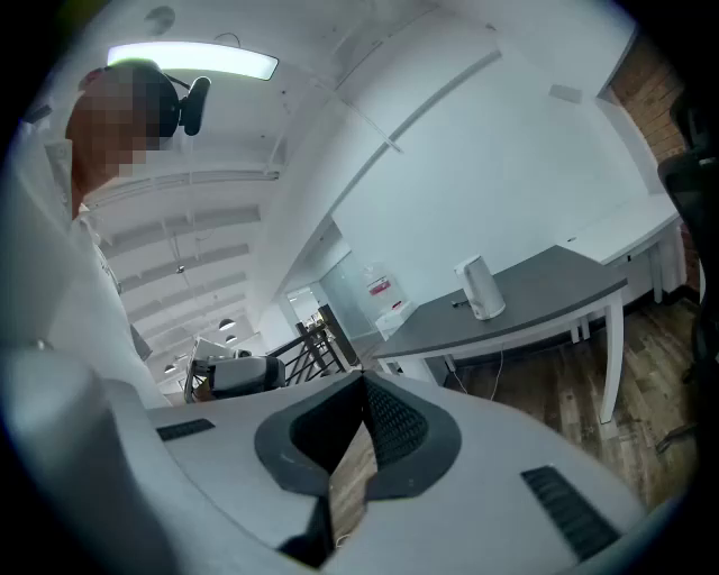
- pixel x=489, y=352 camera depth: 4ft
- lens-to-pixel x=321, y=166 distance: 6ft
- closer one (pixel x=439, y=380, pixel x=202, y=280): pixel x=439, y=380
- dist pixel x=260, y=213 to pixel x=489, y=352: 14ft
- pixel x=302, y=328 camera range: 12ft
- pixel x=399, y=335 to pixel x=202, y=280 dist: 18ft
